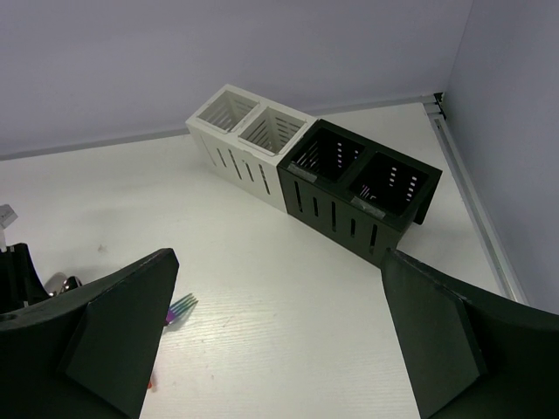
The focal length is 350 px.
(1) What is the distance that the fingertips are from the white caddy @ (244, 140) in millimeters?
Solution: 384
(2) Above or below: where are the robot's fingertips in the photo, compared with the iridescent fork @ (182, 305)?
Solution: above
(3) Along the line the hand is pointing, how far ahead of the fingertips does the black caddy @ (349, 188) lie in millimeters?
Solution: 228
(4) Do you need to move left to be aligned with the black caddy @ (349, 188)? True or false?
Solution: false
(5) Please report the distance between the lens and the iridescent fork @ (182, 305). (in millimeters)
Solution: 514
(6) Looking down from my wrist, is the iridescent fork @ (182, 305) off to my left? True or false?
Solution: true
